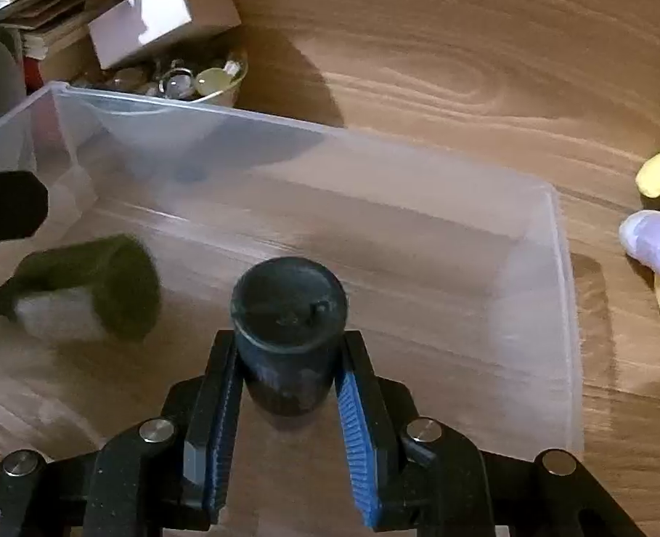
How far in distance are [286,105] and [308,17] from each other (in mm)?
70

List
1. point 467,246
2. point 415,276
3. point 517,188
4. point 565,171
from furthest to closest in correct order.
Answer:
point 565,171, point 415,276, point 467,246, point 517,188

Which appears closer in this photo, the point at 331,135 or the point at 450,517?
the point at 450,517

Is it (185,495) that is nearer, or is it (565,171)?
(185,495)

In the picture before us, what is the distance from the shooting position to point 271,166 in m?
0.197

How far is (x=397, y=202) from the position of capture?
195 millimetres

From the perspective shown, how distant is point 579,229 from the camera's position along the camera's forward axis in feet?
0.878

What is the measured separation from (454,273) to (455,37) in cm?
14.8

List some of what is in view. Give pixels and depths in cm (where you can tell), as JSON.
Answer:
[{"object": "white label", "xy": [59, 315], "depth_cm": 14.6}, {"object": "clear plastic bin", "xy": [561, 306]}, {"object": "dark cylindrical jar", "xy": [289, 335], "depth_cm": 9.6}]

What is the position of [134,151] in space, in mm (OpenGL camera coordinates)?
(-100, 60, -210)

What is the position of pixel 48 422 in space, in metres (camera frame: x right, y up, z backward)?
(-0.117, -0.068, -0.155)

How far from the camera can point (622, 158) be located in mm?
260

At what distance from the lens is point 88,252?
6.05 inches

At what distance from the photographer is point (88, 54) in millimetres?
236

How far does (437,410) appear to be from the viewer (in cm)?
17.9

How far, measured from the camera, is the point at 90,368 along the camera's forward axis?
17.5cm

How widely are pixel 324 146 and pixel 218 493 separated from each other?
0.144 meters

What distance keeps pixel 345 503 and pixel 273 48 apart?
276 millimetres
